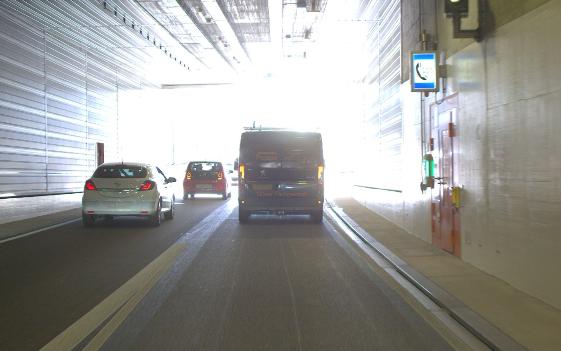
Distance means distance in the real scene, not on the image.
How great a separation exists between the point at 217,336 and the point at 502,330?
96.0 inches

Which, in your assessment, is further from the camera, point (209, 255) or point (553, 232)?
point (209, 255)

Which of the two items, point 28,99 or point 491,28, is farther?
point 28,99

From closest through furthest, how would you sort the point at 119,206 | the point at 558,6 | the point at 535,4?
the point at 558,6 → the point at 535,4 → the point at 119,206

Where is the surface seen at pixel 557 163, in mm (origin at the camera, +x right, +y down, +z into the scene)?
(2763, -85, 9915)

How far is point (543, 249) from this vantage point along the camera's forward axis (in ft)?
34.4

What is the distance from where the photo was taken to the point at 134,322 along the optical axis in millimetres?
9370

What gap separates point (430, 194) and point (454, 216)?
2.51 m

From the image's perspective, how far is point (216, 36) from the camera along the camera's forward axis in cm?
2891

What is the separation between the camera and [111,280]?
40.5ft

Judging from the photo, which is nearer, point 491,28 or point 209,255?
point 491,28

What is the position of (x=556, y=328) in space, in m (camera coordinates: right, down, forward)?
(2.42, 1.36, 8.73)

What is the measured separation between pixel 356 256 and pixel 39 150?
11631 mm

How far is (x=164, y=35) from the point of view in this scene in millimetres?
28279

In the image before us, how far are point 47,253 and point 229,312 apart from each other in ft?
21.7

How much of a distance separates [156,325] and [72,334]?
84cm

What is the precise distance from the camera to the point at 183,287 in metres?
11.8

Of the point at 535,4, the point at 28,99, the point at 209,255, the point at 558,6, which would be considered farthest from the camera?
the point at 28,99

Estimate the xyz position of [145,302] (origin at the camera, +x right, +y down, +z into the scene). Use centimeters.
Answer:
(-140, 137, 1055)

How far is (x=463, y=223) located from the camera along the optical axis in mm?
15012

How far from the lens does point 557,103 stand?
9.83 m

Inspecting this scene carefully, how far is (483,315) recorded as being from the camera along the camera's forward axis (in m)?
9.53

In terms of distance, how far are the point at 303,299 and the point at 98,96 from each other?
21.6 m
